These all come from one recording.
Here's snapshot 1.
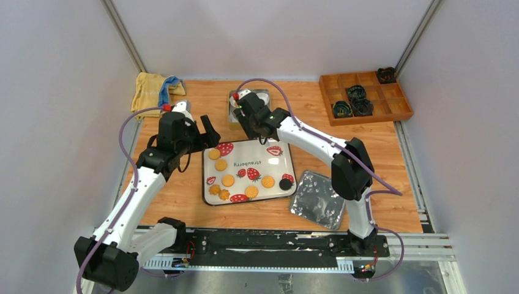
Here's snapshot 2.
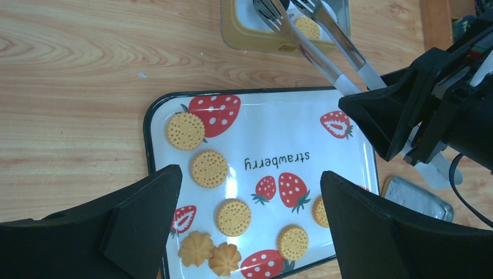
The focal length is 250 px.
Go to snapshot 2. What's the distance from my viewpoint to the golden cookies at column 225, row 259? 0.326 m.
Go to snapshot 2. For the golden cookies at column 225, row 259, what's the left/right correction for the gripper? 0.033 m to the left.
